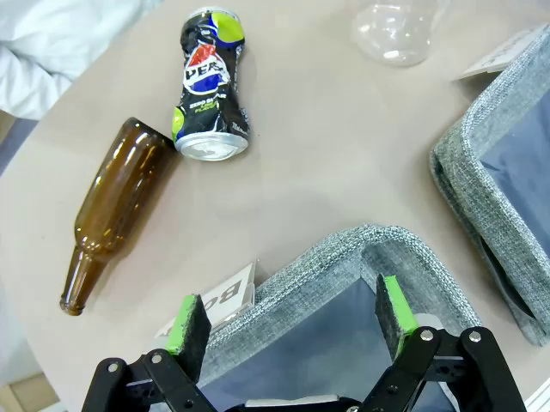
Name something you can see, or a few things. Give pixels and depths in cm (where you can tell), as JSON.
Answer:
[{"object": "crushed dark blue-black can", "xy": [208, 86], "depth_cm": 22.3}, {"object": "brown glass bottle", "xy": [116, 207]}]

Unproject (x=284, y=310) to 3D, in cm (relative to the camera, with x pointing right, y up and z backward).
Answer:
(0.7, -7.8, -23.5)

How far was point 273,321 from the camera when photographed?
0.776ft

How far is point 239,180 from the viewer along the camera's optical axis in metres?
0.26

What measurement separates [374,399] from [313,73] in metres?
0.26

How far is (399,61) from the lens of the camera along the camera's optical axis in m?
0.25

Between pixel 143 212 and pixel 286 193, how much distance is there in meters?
0.13

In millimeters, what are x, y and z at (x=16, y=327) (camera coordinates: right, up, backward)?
(-352, -159, -296)

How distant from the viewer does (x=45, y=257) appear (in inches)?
11.55

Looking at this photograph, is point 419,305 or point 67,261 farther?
point 67,261

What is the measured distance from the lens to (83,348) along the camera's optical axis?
0.901 ft

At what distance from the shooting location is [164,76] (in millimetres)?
285

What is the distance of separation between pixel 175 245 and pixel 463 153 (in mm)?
235

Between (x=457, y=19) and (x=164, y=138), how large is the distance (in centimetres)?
31.3

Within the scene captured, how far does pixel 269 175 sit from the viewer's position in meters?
0.26

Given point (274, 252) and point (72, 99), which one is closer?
point (274, 252)

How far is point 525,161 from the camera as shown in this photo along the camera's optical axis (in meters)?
0.21

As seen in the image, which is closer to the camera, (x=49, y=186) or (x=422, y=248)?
(x=422, y=248)
